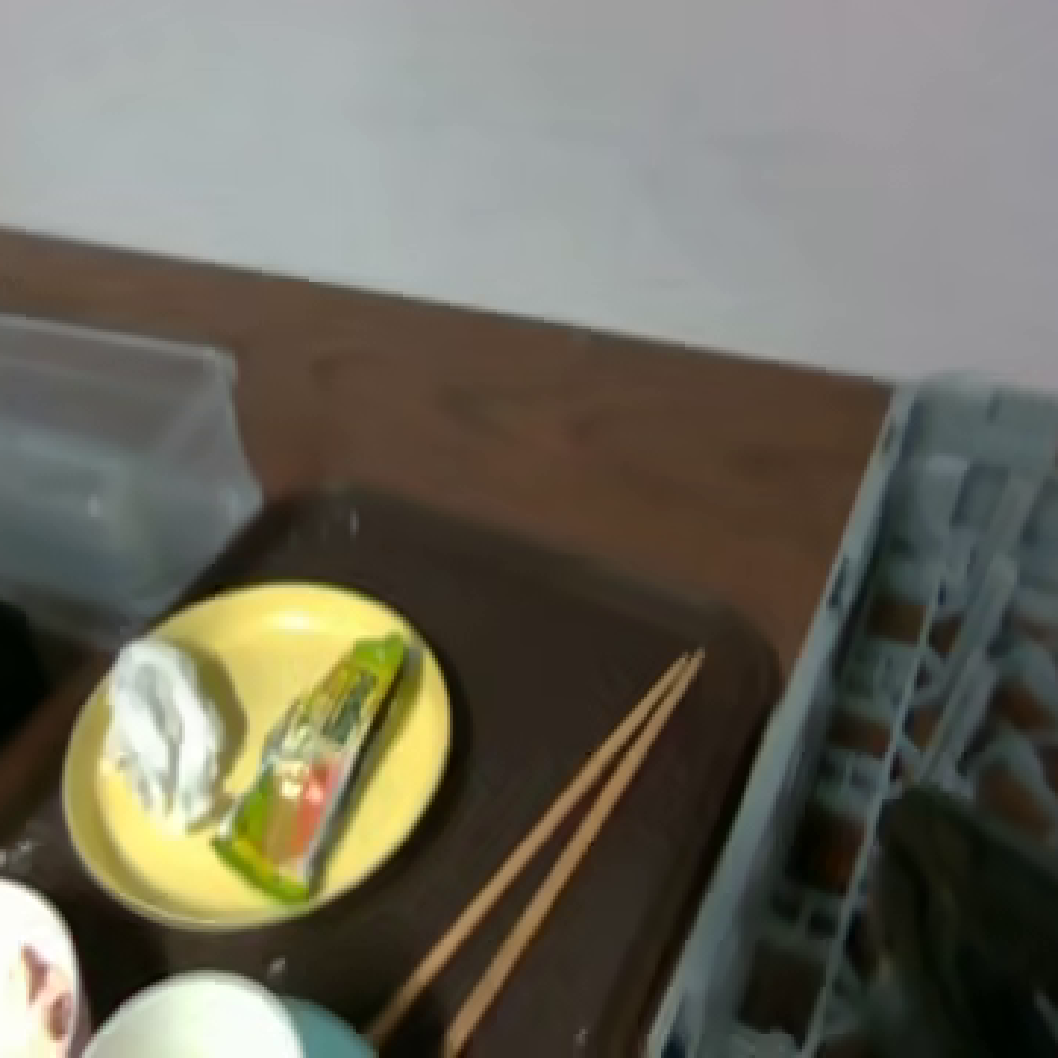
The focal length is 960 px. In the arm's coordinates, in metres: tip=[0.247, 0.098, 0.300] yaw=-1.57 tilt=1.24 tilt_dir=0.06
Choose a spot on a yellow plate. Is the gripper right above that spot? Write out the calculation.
Yellow plate: pixel (268, 633)
Spot straight below the gripper: below the picture
Gap right in the picture ≈ -0.119 m
Gap up in the picture ≈ 0.287 m
Picture right, in the arm's axes = (cos(yaw), sin(yaw)) = (cos(-1.57), sin(-1.57)) = (0.001, -1.000)
Picture up, in the arm's axes = (-sin(yaw), cos(yaw)) = (1.000, 0.001)
Move = gap right × picture right + gap up × picture up = -0.119 × (0.001, -1.000) + 0.287 × (1.000, 0.001) = (0.287, 0.119) m
New position = tip + move = (0.247, 0.098) + (0.287, 0.119) = (0.534, 0.217) m
Length of the move = √(0.287² + 0.119²) = 0.311 m
Lined up (within 0.02 m)? 0.311 ≥ 0.02, so no
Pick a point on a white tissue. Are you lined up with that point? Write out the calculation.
White tissue: pixel (163, 718)
Spot straight below the gripper: below the picture
Gap right in the picture ≈ -0.159 m
Gap up in the picture ≈ 0.222 m
Picture right, in the arm's axes = (cos(yaw), sin(yaw)) = (cos(-1.57), sin(-1.57)) = (0.001, -1.000)
Picture up, in the arm's axes = (-sin(yaw), cos(yaw)) = (1.000, 0.001)
Move = gap right × picture right + gap up × picture up = -0.159 × (0.001, -1.000) + 0.222 × (1.000, 0.001) = (0.222, 0.159) m
New position = tip + move = (0.247, 0.098) + (0.222, 0.159) = (0.469, 0.257) m
Length of the move = √(0.222² + 0.159²) = 0.273 m
Lined up (within 0.02 m)? 0.273 ≥ 0.02, so no
